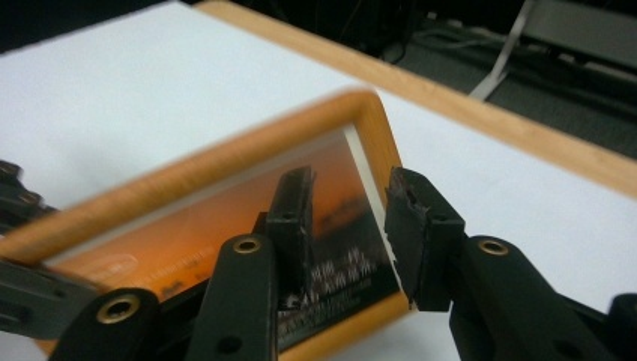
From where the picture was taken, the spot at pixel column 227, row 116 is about 0.35 m away.
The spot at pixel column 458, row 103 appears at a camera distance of 0.41 m.
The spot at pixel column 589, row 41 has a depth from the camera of 1.23 m.
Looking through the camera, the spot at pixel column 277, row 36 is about 0.51 m away.
